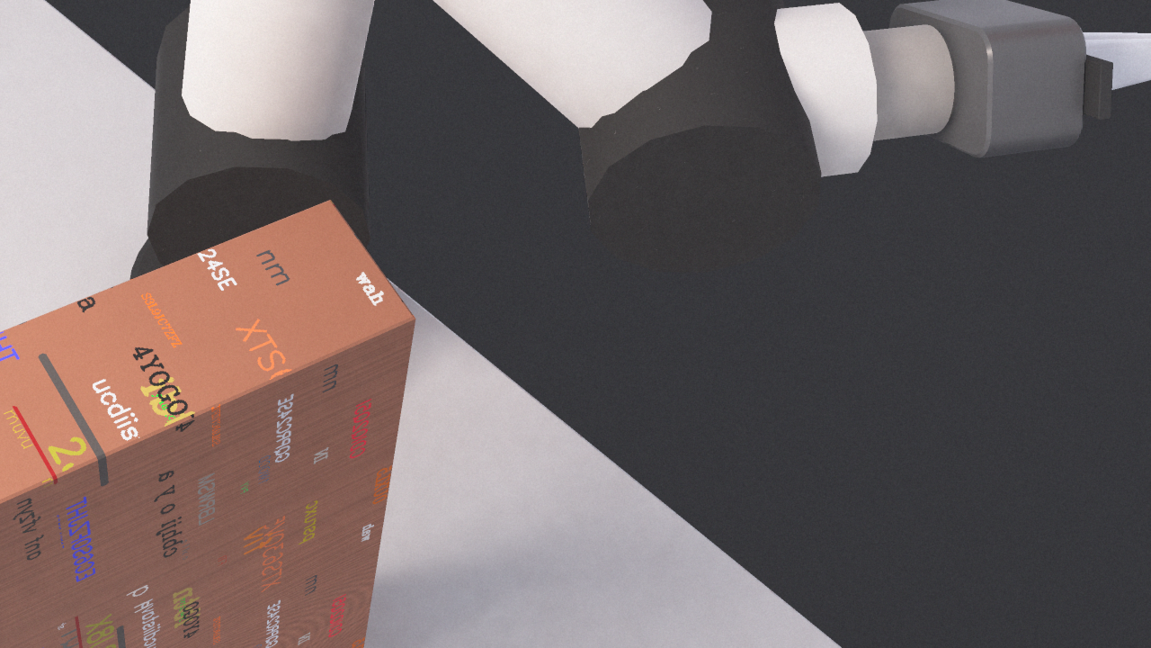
**Find the depth of point [848, 479].**
around 201.3 centimetres

**Estimate depth: point [188, 234].**
around 76.1 centimetres

**Estimate the distance from the camera to point [175, 598].**
around 62.0 centimetres

**is the camera less than 200 centimetres away from point [703, 628]
Return a boolean.**
true

**Which is closer: point [407, 497], point [586, 134]?**
point [586, 134]

**Estimate how far from the lens point [1119, 221] is.**
around 232.0 centimetres

**how far away is point [1119, 221] from point [175, 598]**
around 192.2 centimetres

**how far between point [586, 134] and point [188, 234]**
around 18.4 centimetres

